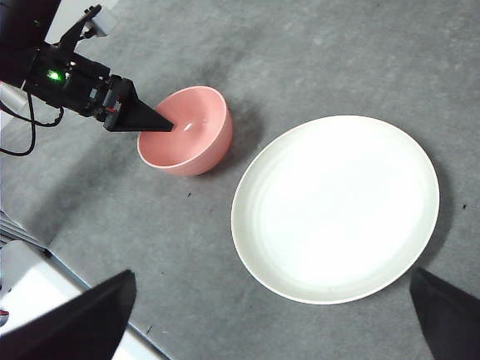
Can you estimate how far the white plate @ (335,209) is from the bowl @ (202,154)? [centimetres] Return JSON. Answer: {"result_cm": 15.7}
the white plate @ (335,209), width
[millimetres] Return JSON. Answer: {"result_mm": 200}
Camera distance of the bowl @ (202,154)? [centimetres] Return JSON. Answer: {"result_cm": 41.4}
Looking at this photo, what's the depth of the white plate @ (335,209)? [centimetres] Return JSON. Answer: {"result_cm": 37.7}
